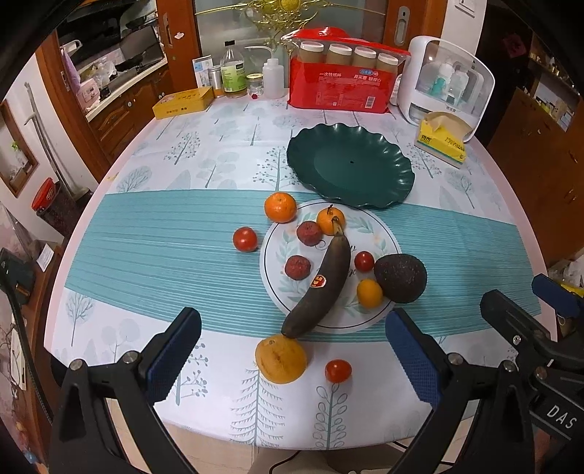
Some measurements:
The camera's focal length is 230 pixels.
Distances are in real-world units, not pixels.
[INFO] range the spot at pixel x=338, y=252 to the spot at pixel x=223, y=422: 25 cm
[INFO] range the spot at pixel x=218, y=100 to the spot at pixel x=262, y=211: 49 cm
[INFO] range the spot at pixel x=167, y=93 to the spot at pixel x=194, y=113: 154 cm
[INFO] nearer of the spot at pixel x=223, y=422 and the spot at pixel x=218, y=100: The spot at pixel x=223, y=422
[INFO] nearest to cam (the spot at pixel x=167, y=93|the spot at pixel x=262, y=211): The spot at pixel x=262, y=211
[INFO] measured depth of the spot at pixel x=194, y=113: 52 cm
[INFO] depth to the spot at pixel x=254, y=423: 19 cm
